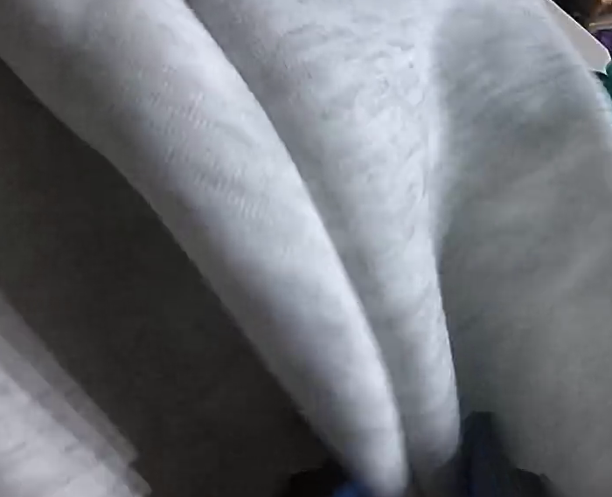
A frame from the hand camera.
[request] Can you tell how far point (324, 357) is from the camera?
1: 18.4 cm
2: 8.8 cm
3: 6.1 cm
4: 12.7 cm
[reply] 2
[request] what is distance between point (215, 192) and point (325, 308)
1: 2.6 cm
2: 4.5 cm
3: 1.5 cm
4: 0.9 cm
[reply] 1
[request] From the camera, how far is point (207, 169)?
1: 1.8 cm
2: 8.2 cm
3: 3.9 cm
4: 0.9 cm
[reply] 2
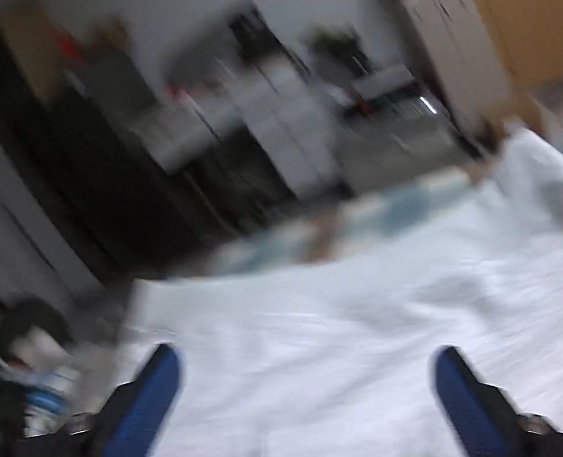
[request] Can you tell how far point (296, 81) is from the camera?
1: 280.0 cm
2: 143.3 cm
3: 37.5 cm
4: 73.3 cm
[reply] 2
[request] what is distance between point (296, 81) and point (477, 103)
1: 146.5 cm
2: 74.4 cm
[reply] 2
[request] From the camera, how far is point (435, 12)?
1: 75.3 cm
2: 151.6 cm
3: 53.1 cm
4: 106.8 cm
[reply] 4
